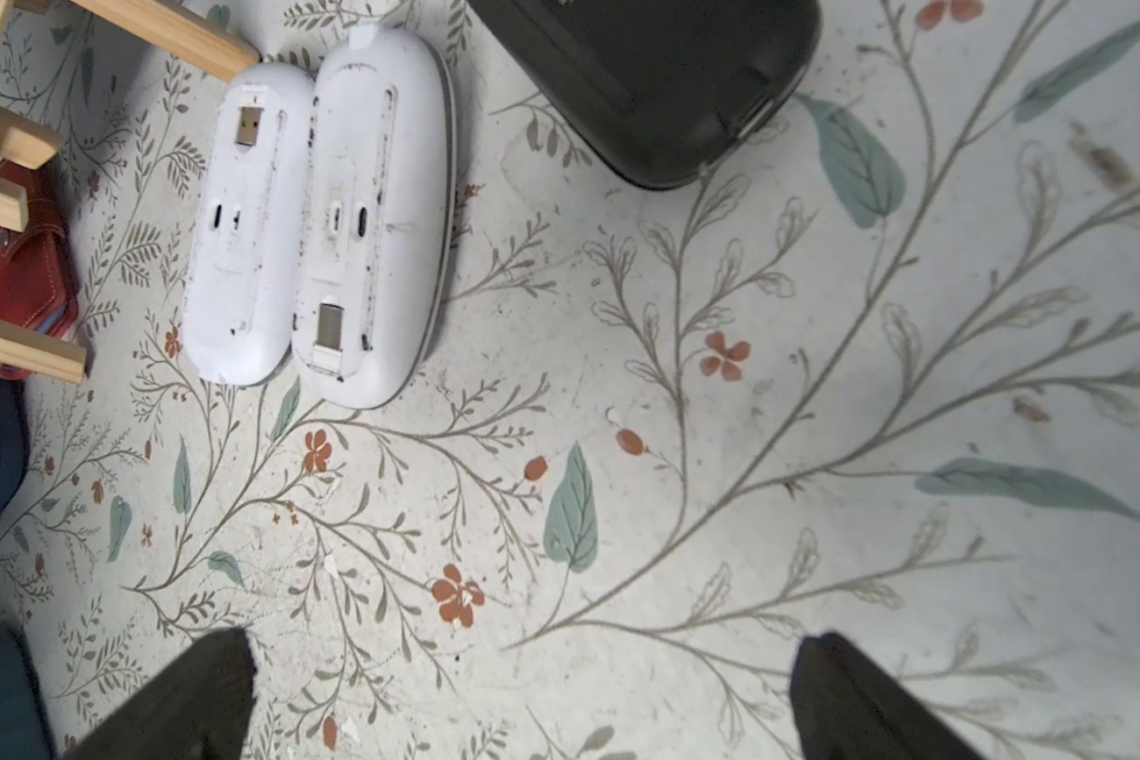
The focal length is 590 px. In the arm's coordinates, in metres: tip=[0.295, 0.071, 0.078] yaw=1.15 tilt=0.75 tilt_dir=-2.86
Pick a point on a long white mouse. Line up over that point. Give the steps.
Long white mouse: pixel (234, 317)
Going straight down, the gripper lands at: (668, 555)
Gap right in the image ≈ -0.150 m
Gap up in the image ≈ 0.062 m
Image right, in the arm's axes = (cos(yaw), sin(yaw)) = (cos(1.15), sin(1.15)) = (0.408, 0.913)
Image up, in the arm's axes = (-sin(yaw), cos(yaw)) = (-0.913, 0.408)
Move = gap right × image right + gap up × image up = -0.150 × (0.408, 0.913) + 0.062 × (-0.913, 0.408) = (-0.118, -0.112) m
Goal = tip + move = (0.295, 0.071) + (-0.118, -0.112) = (0.177, -0.041) m
Length of the move = √((-0.118)² + (-0.112)²) = 0.163 m
Lined up to begin with (within 0.02 m)? 0.163 ≥ 0.02, so no
